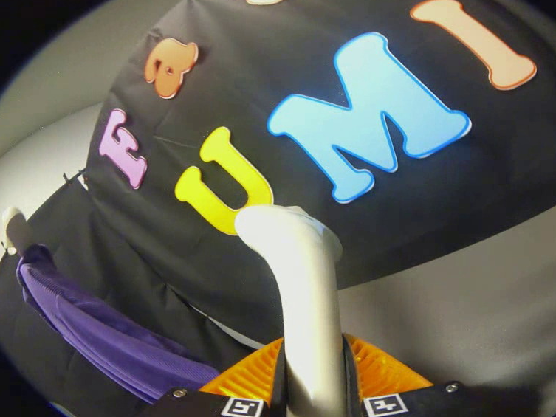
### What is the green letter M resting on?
The M is blue, not green; it's on black fabric.

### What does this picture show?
A gripper with orange fingers holds a smooth white object in front of a black cloth decorated with colourful letters.

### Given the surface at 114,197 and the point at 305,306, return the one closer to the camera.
The closer one is the point at 305,306.

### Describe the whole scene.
Colourful cut-out letters are spread across a black cloth, seen through a wide-angle lens. A smooth white object is held between orange gripper fingers at the bottom, and a strip of purple fabric lies at the left. Pale surfaces show beyond the edges of the cloth.

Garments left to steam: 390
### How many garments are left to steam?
There are 390 garments left to steam.

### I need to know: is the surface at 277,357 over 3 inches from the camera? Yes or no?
yes

